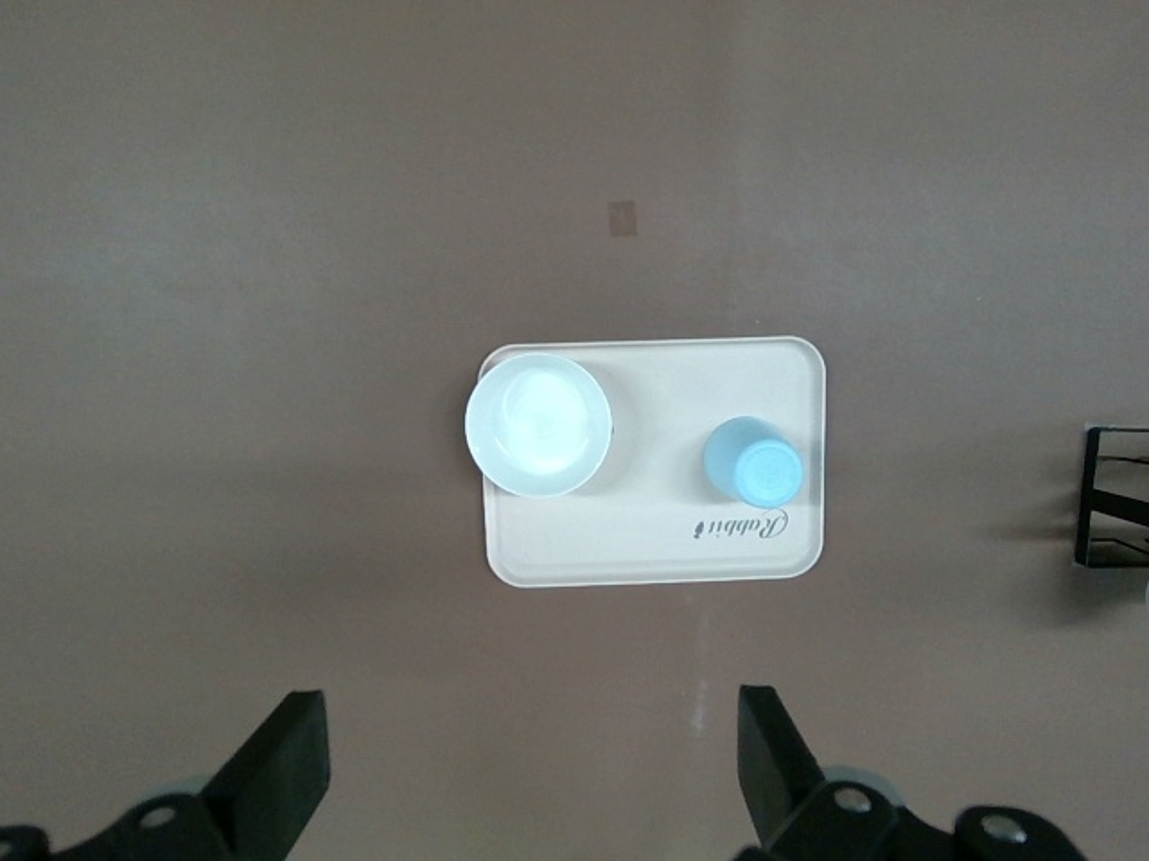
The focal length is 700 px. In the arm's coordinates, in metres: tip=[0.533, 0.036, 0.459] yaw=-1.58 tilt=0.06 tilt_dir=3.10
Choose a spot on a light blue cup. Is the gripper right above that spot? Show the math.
Light blue cup: at (751, 465)
Going straight down, the gripper lands at: (569, 434)
Offset right in the picture ≈ 0.142 m
Offset up in the picture ≈ -0.018 m
Picture right, in the arm's axes = (cos(yaw), sin(yaw)) = (cos(-1.58), sin(-1.58)) = (-0.009, -1.000)
Picture up, in the arm's axes = (-sin(yaw), cos(yaw)) = (1.000, -0.009)
Move = offset right * picture right + offset up * picture up = 0.142 * (-0.009, -1.000) + (-0.018) * (1.000, -0.009) = (-0.019, -0.142) m
New position = tip + move = (0.533, 0.036) + (-0.019, -0.142) = (0.514, -0.106) m
Distance to move = sqrt((-0.019)^2 + (-0.142)^2) = 0.143 m
Lined up (within 0.02 m)? 0.143 >= 0.02, so no
